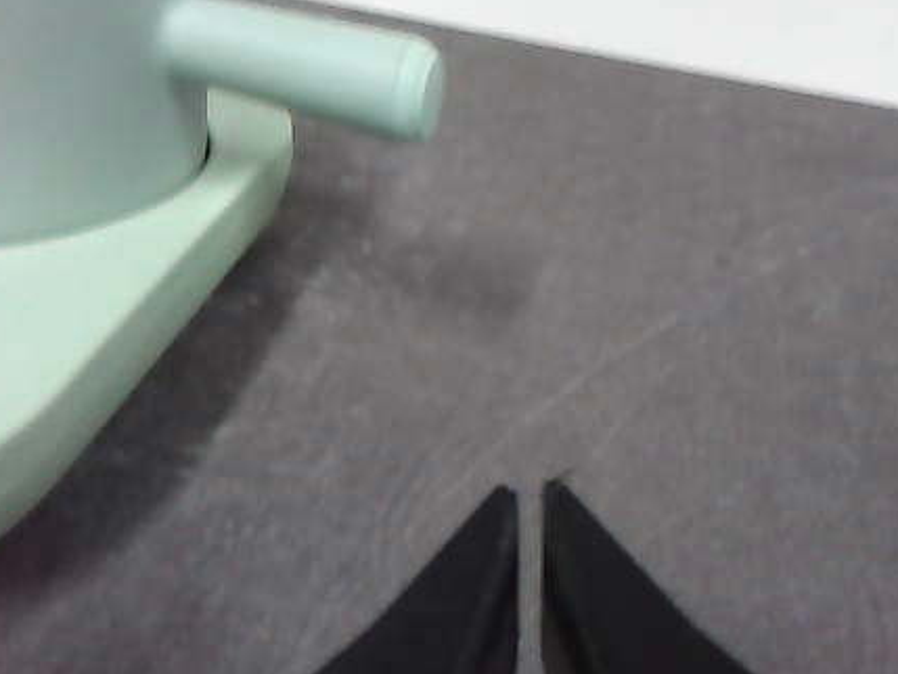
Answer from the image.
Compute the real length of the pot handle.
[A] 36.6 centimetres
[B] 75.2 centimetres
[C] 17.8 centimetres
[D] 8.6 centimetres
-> [D]
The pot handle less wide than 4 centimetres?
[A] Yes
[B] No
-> [A]
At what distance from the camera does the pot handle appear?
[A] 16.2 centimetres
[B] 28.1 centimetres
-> [B]
